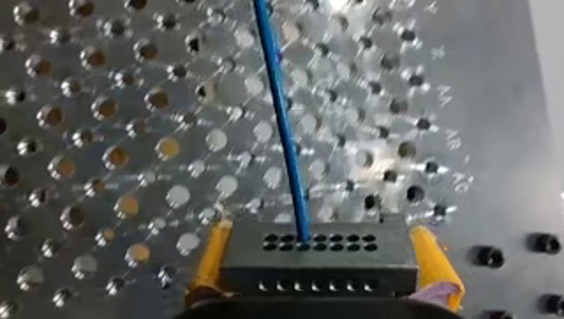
So is the spot at column 205, row 66 further from the camera than 10 cm, would you say?
Options: No | Yes
Yes
Given 30 cm, is the spot at column 182, row 23 nearer the camera than that?
Options: No | Yes
Yes
For this image, determine the depth of the spot at column 230, row 99.
Options: 13.3 cm | 22.0 cm | 36.3 cm | 59.9 cm
22.0 cm
Looking at this photo, what's the depth of the spot at column 448, row 252?
Options: 11.5 cm | 23.5 cm | 48.0 cm
23.5 cm
